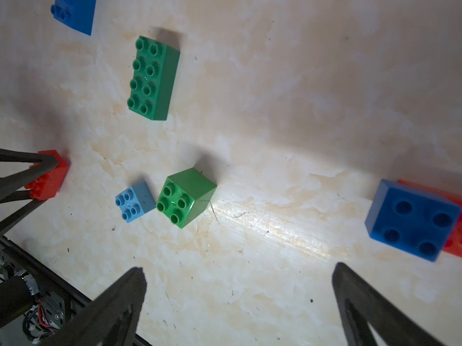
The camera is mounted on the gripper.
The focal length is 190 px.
Which border of the frame, left or right, lies furthest from the green brick near 157,58? right
Would nudging the dark blue brick near 72,12 leftward in the camera's view give it more room from the green brick near 157,58? yes
